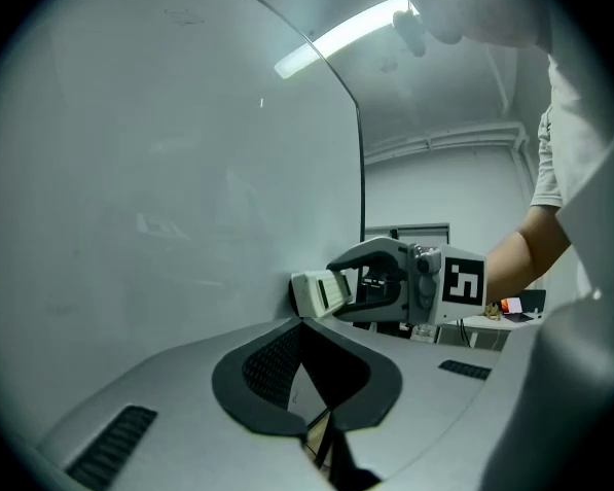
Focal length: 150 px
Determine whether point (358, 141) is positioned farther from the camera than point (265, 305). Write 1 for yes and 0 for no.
1
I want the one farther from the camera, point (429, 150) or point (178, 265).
Point (429, 150).
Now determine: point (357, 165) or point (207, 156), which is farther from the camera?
Point (357, 165).
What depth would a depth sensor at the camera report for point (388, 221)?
213.9 centimetres.
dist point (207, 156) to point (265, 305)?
14.9 centimetres.
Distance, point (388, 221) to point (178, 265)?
244.7 centimetres.
